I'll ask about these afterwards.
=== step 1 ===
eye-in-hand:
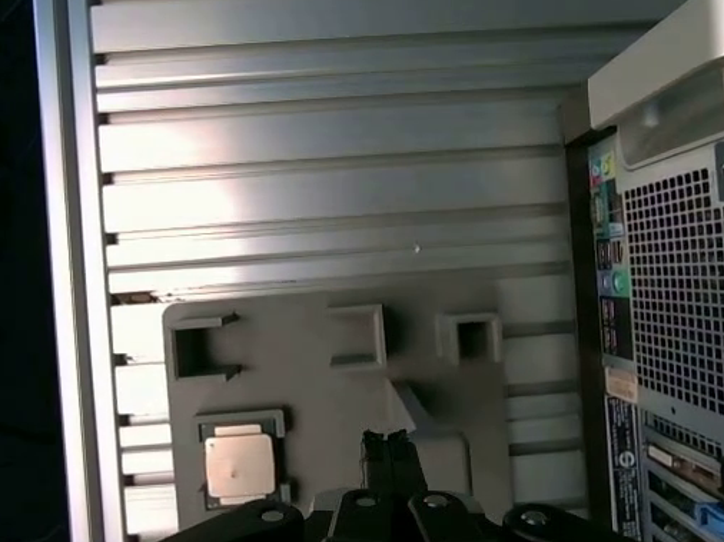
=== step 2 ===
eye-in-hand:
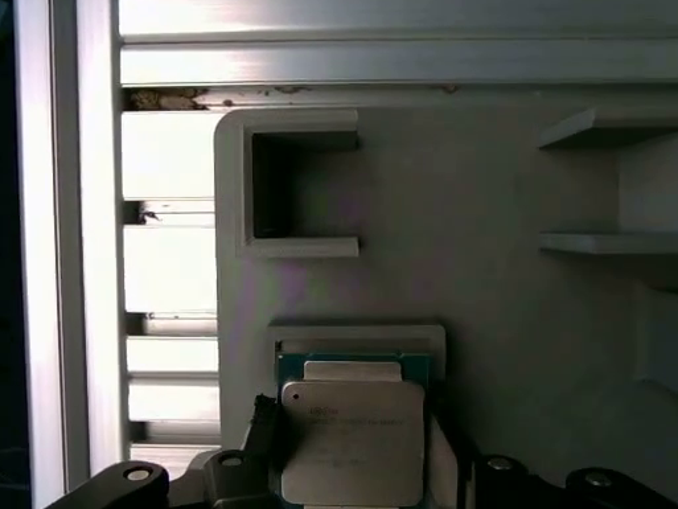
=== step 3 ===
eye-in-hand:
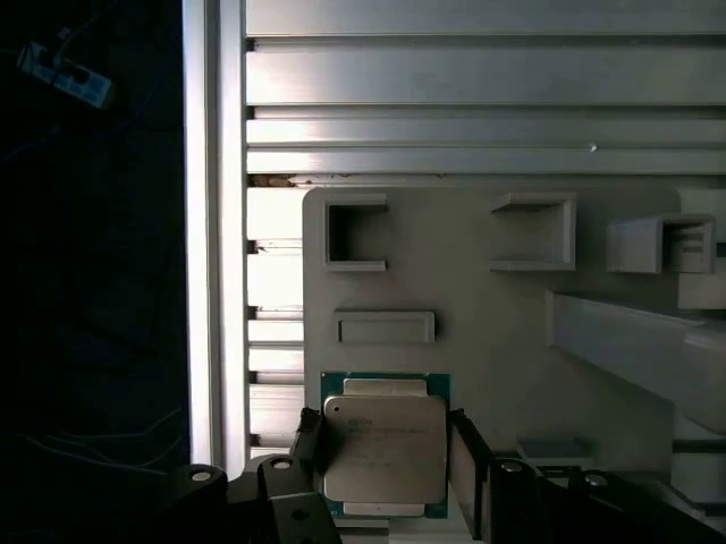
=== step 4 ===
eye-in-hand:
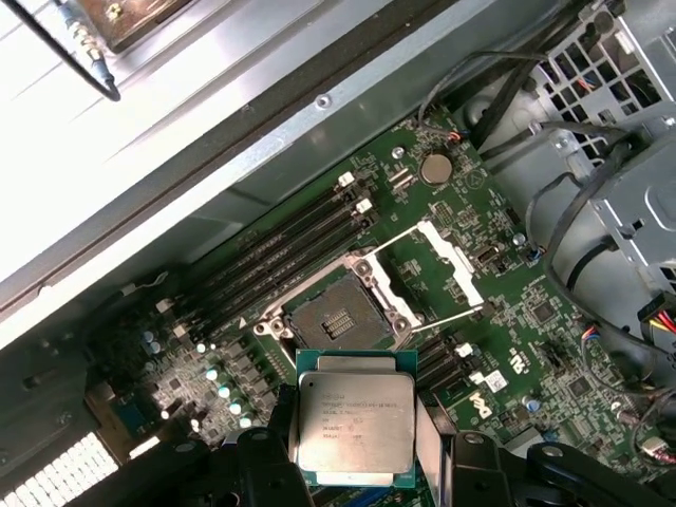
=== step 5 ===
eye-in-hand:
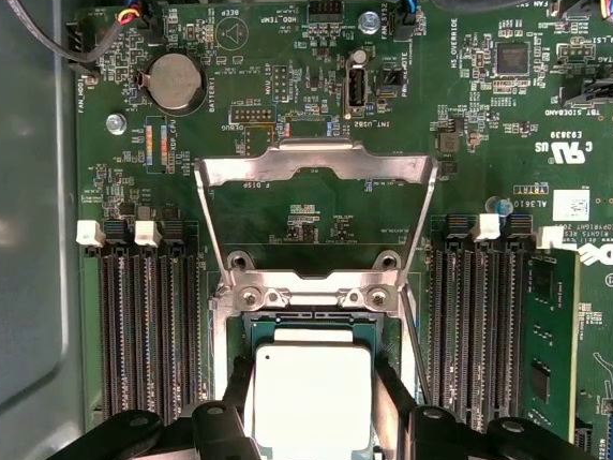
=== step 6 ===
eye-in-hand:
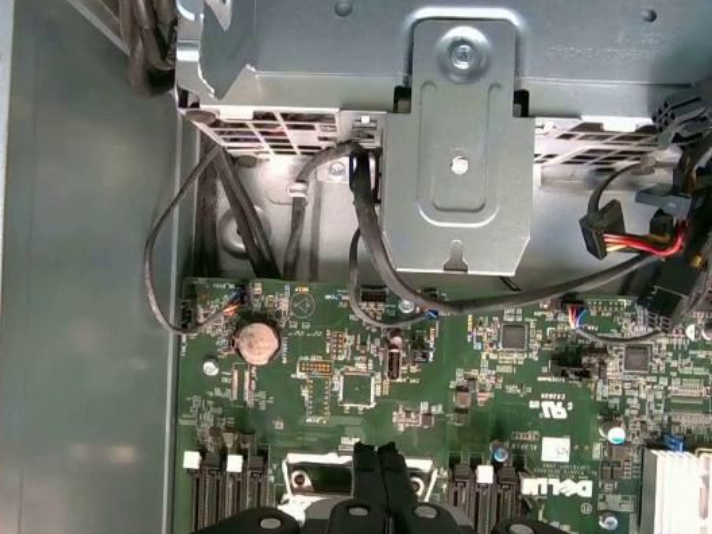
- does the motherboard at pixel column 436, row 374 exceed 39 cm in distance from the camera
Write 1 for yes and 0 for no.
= 0
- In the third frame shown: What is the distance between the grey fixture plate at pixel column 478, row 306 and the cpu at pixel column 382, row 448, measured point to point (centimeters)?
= 13.1
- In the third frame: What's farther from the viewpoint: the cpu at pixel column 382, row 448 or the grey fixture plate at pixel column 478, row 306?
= grey fixture plate
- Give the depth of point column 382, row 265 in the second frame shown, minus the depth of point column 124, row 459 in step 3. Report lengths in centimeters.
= -97.1
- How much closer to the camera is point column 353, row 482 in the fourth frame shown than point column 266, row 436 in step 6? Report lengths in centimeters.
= 11.3
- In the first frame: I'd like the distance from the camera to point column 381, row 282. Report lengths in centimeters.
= 37.5
